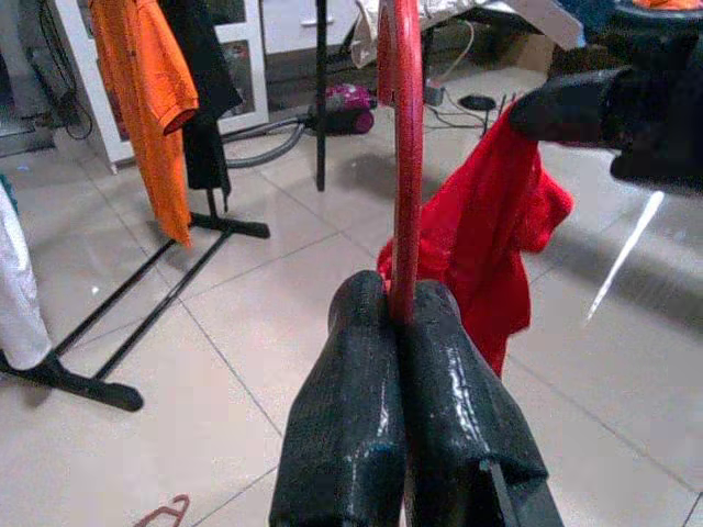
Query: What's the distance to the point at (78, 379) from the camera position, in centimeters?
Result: 89.1 centimeters.
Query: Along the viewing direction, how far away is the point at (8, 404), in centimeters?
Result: 87.8 centimeters.
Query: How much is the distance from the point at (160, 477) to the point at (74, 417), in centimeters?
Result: 23.1 centimeters.
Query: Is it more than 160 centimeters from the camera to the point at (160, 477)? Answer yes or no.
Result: No.
